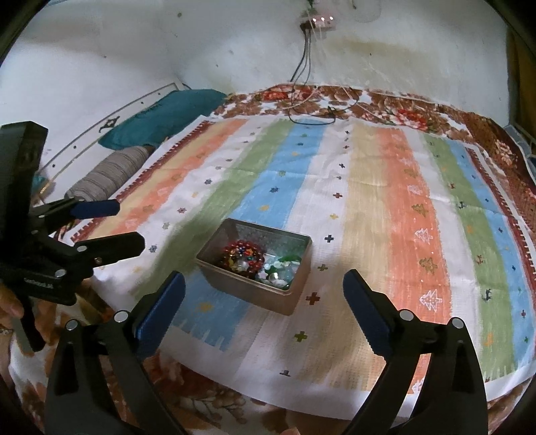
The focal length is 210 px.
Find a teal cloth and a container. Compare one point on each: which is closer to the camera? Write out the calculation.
Teal cloth: pixel (162, 119), depth ≈ 79.1 cm
Container: pixel (280, 242), depth ≈ 30.6 cm
Depths: 30.6 < 79.1
Answer: container
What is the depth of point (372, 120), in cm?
67.9
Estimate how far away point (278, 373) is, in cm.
19.0
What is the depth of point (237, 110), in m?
0.92
